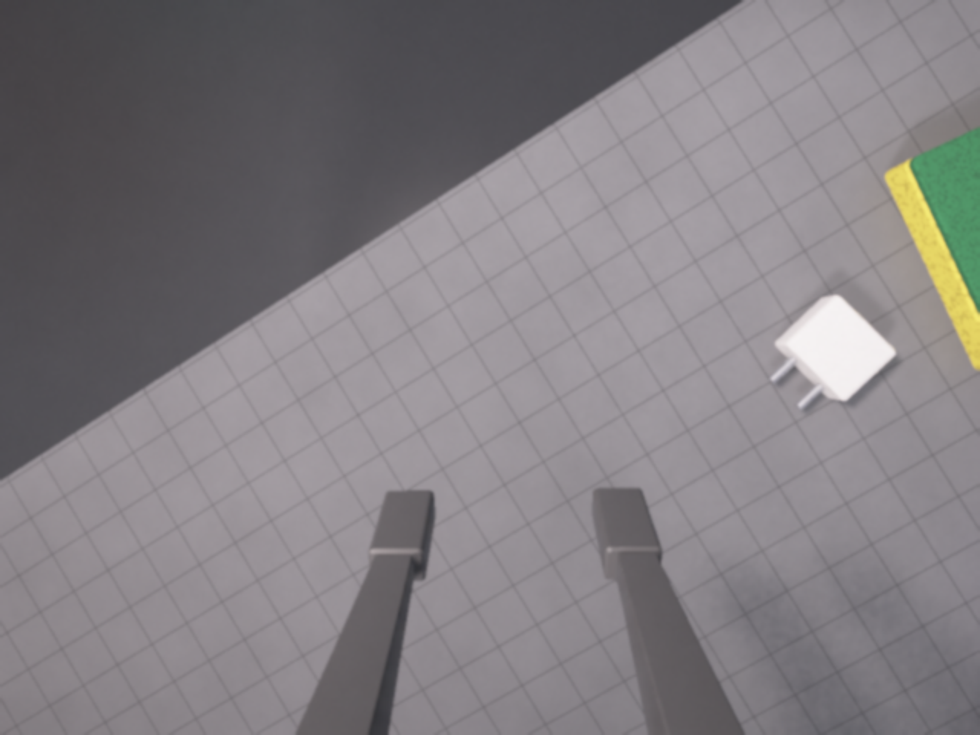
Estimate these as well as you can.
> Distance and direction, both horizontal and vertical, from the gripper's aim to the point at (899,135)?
Right by 20.0 cm; up by 5.2 cm
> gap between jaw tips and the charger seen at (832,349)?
25.2 cm
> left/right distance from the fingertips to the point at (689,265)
Right by 9.6 cm
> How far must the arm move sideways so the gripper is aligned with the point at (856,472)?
Right by 18.3 cm
